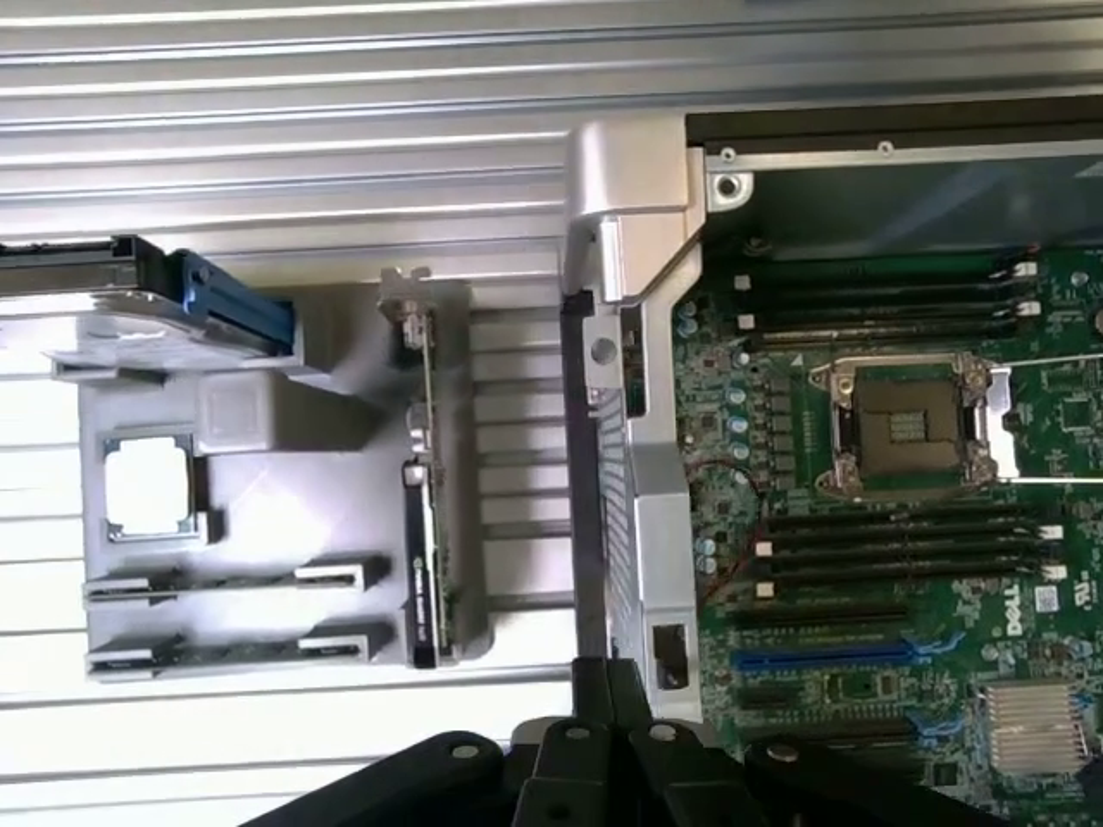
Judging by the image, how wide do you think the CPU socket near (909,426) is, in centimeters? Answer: Roughly 8.3 centimeters.
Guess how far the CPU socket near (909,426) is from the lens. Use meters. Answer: It's about 0.359 meters away.
